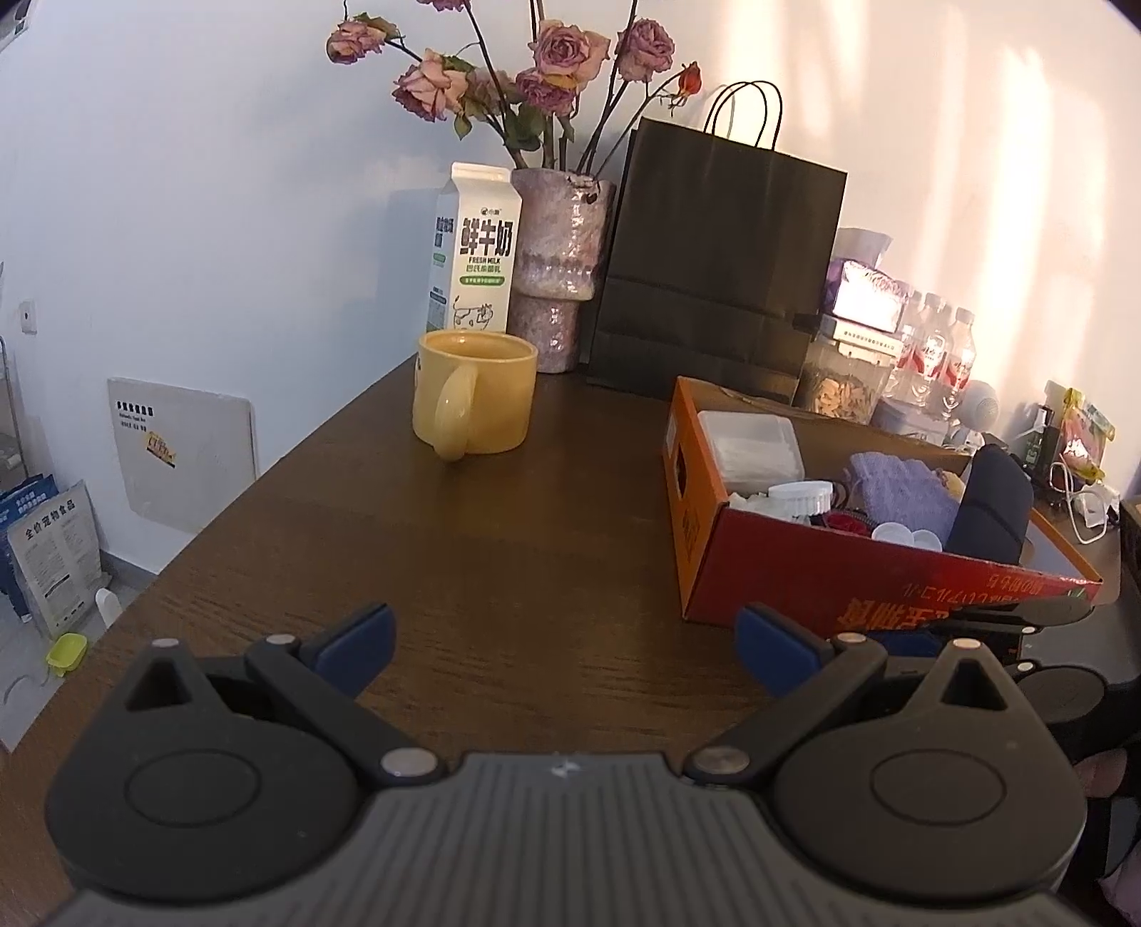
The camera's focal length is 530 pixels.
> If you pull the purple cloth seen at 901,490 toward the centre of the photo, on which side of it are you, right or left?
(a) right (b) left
b
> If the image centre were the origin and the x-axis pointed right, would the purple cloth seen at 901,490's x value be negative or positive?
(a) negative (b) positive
b
